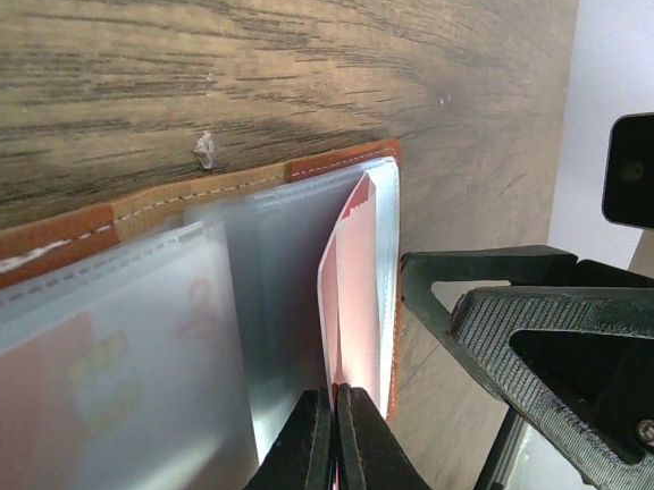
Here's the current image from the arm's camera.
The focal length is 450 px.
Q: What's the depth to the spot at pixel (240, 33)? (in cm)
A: I'd say 8.6 centimeters.
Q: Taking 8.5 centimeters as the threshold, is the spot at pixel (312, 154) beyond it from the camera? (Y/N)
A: Y.
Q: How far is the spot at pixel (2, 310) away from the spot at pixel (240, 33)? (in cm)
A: approx 6.2 centimeters
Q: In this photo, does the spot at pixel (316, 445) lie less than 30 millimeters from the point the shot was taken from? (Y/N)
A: N.
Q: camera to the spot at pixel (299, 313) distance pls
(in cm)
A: 10.6 centimeters from the camera.
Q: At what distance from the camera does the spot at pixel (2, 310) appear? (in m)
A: I'd say 0.056 meters.
